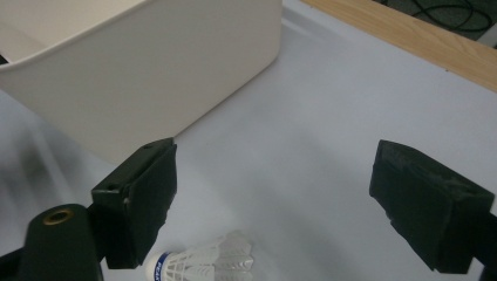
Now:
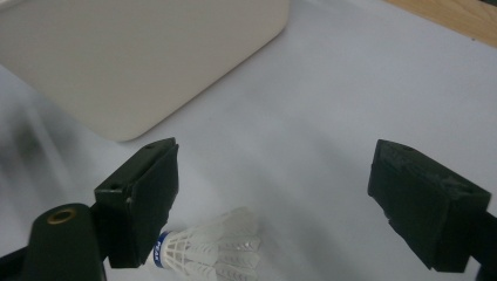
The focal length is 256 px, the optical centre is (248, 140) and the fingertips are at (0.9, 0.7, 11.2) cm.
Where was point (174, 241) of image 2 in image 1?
[174, 262]
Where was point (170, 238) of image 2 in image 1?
[170, 259]
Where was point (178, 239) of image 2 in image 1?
[178, 260]
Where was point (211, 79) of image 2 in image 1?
[210, 104]
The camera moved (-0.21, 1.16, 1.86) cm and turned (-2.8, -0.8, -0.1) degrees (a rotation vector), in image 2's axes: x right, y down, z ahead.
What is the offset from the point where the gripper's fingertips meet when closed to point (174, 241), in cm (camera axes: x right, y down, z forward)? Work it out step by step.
In image 1: (174, 262)
Lens distortion: small
With the camera's turn undone = (174, 262) rotated by (2.8, 0.8, 0.1) degrees = (179, 246)
Disparity in x = 179 − 174 = 5 px, too small to triangulate
Depth ≈ 17.2 cm
Right of the camera = (x − centre x) × depth / focal length = (174 − 248) × 17.2 / 256 = -5.0 cm
Down from the camera = (y − centre y) × depth / focal length = (241 − 140) × 17.2 / 256 = 6.8 cm
Offset = (right, down, depth) − fingertips = (-5.0, 6.8, 17.2) − (0.9, 0.7, 11.2) = (-5.9, 6.1, 6.0) cm
Between the fingers? no
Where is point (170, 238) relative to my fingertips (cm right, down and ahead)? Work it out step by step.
In image 1: (170, 259)
Lens distortion: small
With the camera's turn undone = (170, 259) rotated by (2.8, 0.8, 0.1) degrees = (175, 244)
Disparity in y = 244 − 238 = 6 px, too small to triangulate
Depth ≈ 17.7 cm
Right of the camera = (x − centre x) × depth / focal length = (170 − 248) × 17.7 / 256 = -5.4 cm
Down from the camera = (y − centre y) × depth / focal length = (238 − 140) × 17.7 / 256 = 6.8 cm
Offset = (right, down, depth) − fingertips = (-5.4, 6.8, 17.7) − (0.9, 0.7, 11.2) = (-6.3, 6.1, 6.5) cm
Between the fingers? no
